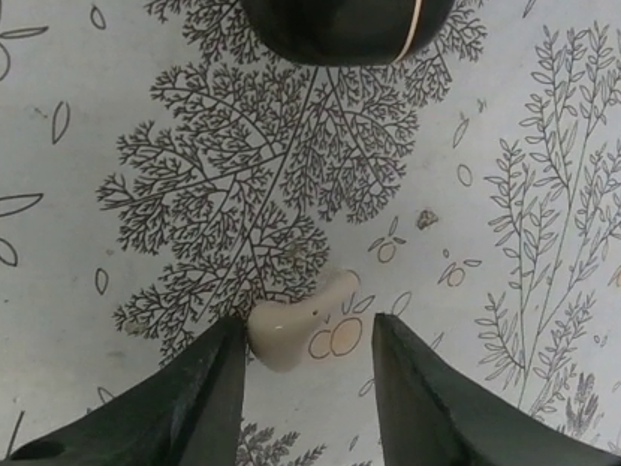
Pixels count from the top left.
Between point [78, 150] and point [413, 393], the one closer to the camera is point [413, 393].
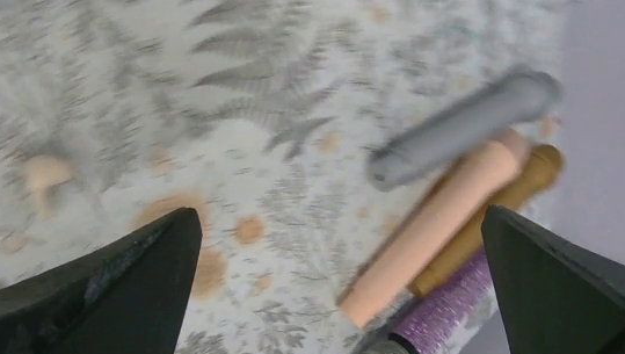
Between point [162, 211] and point [8, 45], the one closer to the camera is point [8, 45].
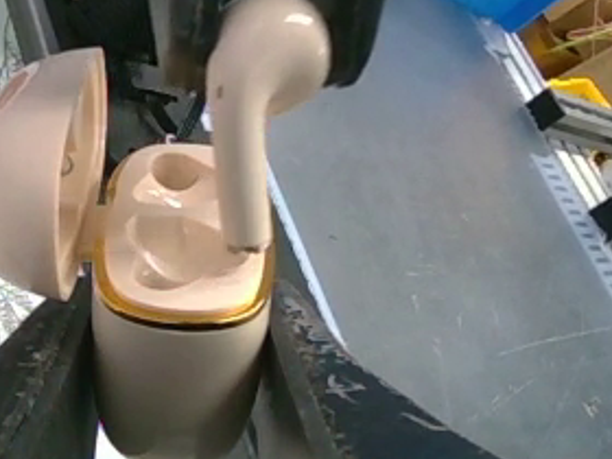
Between point [471, 49] and point [180, 206], the one closer to the camera is point [180, 206].
